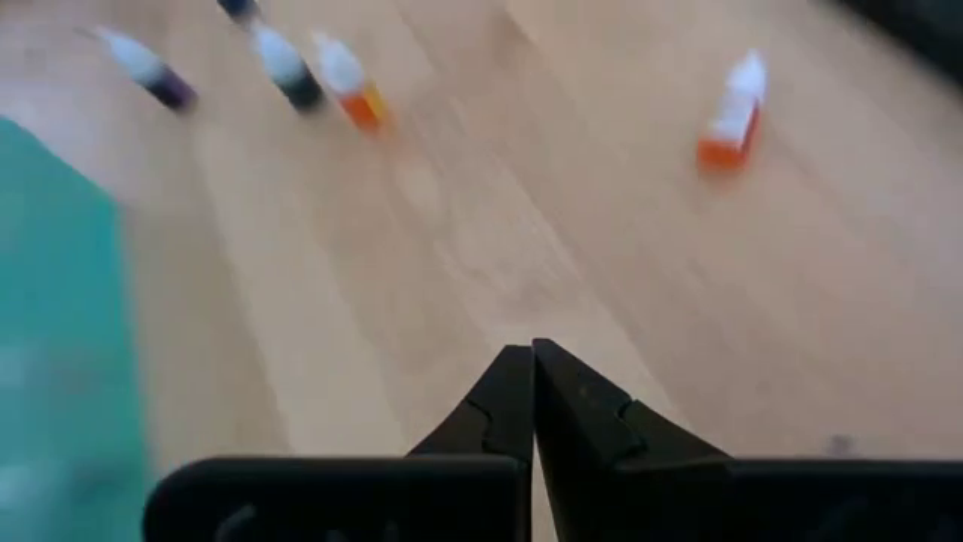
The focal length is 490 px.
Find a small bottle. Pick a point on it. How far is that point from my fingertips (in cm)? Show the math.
Where the fingertips would meet: at (530, 356), depth ≈ 10.9 cm
Small bottle: at (727, 137), depth ≈ 19.1 cm
Ahead = object depth - fingertip depth = 19.1 - 10.9 = 8.2 cm
Right of the fingertips ≈ 8.6 cm
Down from the fingertips ≈ -7.2 cm
Straight-line distance = √(ahead² + right² + down²) = √(8.2² + 8.6² + (-7.2)²) = 13.9 cm
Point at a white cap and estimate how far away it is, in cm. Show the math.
Pixel: (342, 73)
Opposite edges: (321, 73), (350, 51)
Apparent size = √((350 - 321)² + (73 - 51)²) = 36 px
True size ≈ 1.7 cm
Distance = focal length · true size / apparent size = 490 · 1.7 / 36 = 23.1 cm
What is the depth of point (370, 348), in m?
0.207
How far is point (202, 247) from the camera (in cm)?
25.1
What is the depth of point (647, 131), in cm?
21.2
